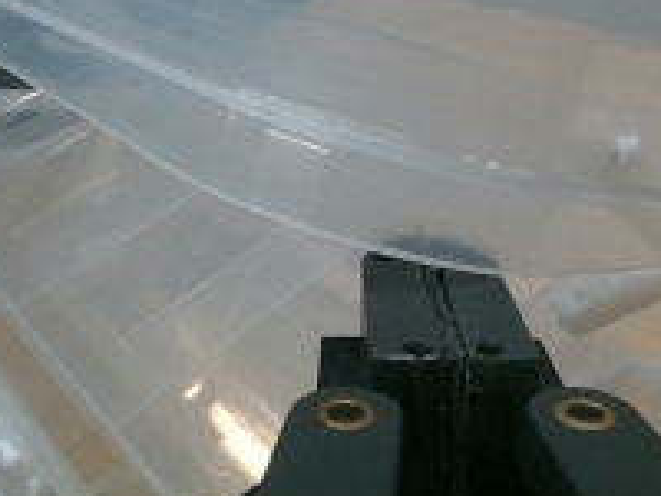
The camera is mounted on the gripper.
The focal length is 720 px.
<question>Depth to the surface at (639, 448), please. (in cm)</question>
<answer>About 6.6cm.</answer>
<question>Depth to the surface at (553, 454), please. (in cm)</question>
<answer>About 6.6cm.</answer>
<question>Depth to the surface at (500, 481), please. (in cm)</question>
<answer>About 8.3cm.</answer>
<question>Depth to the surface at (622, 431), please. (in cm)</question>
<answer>About 6.9cm.</answer>
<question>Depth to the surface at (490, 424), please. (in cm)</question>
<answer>About 8.2cm.</answer>
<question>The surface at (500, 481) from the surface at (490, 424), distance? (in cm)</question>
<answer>About 0.7cm.</answer>
